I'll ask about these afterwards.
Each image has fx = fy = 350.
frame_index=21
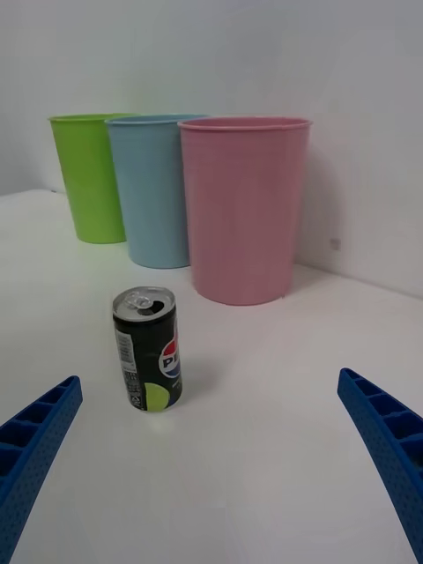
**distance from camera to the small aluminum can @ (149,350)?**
28.1 cm

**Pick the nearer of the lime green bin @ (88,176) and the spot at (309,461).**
the spot at (309,461)

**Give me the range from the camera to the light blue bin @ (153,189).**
50.7 cm

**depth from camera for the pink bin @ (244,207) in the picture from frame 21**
40.5 cm

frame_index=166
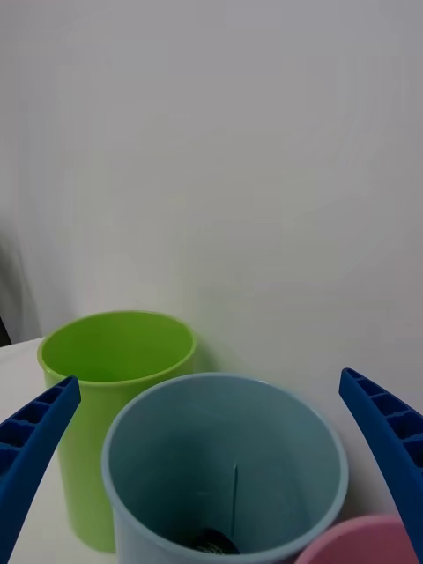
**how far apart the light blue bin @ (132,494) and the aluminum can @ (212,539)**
12.7 cm

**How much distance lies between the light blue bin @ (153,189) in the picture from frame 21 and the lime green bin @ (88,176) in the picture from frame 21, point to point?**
17.4 cm

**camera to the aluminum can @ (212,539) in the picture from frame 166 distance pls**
35.2 cm

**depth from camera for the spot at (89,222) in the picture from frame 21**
65.7 cm

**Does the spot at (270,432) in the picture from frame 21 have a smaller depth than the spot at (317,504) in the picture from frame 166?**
no

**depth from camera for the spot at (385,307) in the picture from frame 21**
46.2 cm

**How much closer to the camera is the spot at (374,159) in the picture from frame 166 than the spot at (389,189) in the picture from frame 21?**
22.9 cm

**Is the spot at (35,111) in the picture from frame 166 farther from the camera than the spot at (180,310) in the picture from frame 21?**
yes

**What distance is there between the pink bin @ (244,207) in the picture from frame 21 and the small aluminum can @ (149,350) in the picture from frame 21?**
20.9 cm

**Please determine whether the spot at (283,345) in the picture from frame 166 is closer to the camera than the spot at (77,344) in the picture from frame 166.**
yes

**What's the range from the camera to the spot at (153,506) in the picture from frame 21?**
24.1 cm

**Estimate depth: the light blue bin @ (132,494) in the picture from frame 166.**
28.8 cm

